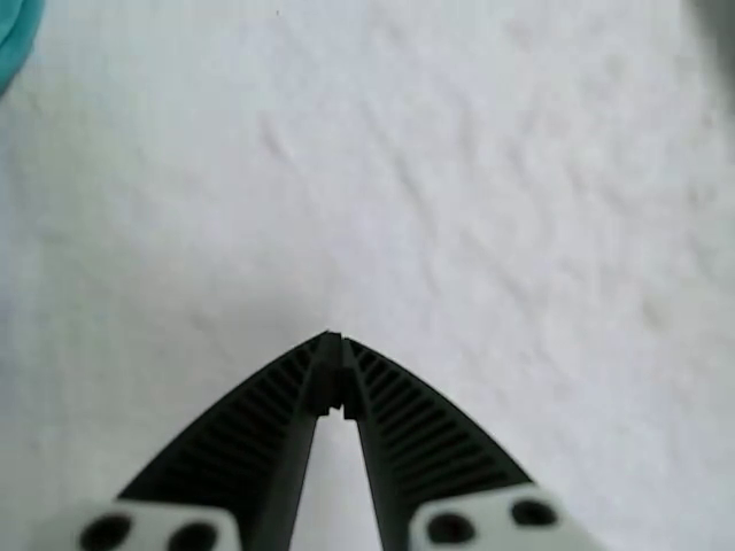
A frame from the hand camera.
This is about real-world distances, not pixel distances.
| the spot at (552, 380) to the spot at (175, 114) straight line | 131 mm |
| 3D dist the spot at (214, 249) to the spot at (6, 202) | 65 mm |
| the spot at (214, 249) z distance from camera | 149 mm |
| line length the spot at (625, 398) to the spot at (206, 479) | 111 mm |
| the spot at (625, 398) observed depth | 141 mm |
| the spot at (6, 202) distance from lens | 154 mm |
